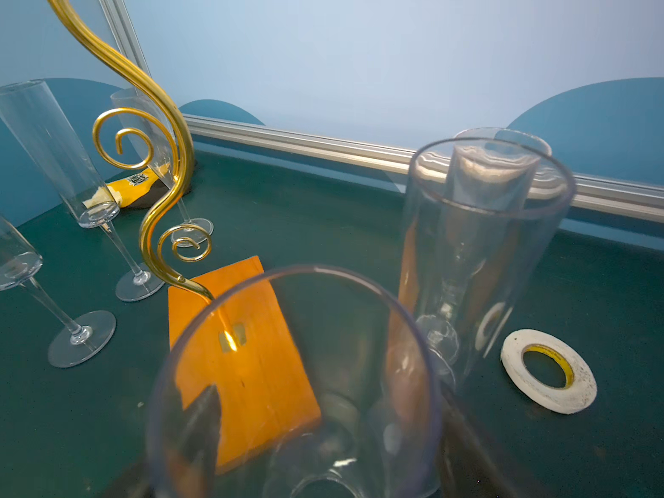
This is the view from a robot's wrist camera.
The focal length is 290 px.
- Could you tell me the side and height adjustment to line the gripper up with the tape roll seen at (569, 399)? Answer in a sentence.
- You'd go 22.0 cm to the right and 14.3 cm down.
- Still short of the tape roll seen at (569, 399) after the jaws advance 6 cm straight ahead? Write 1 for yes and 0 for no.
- 1
